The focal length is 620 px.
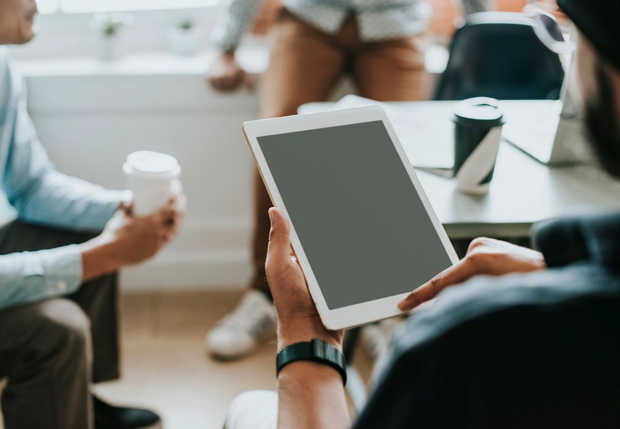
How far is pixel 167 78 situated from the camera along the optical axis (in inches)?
73.8

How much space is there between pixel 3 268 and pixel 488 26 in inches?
50.0

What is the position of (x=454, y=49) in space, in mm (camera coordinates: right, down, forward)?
(373, -428, 1608)

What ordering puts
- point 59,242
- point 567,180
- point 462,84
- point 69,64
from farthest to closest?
point 69,64
point 462,84
point 59,242
point 567,180

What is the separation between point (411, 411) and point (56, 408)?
91cm

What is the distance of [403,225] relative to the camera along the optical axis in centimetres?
84

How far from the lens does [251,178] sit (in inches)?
80.2

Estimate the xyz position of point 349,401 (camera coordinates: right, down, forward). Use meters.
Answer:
(0.10, 0.48, 1.60)

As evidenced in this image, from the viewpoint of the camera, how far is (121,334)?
1.85m

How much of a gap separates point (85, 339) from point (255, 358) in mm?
690

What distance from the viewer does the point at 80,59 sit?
2012 mm

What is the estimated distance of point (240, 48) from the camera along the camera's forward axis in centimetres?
212

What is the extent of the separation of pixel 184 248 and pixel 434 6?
118 centimetres

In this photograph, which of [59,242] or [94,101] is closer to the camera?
[59,242]

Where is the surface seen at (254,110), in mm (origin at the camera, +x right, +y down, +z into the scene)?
(-175, -329, 1953)

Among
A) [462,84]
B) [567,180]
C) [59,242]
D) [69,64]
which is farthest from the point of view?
[69,64]

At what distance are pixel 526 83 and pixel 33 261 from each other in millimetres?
1287

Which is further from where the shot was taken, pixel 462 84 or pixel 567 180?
pixel 462 84

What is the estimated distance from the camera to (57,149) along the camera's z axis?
1.94 m

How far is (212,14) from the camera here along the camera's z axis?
2.09 m

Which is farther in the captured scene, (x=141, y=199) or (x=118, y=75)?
(x=118, y=75)

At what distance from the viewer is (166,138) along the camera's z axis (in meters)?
1.96

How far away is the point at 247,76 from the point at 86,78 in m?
0.48
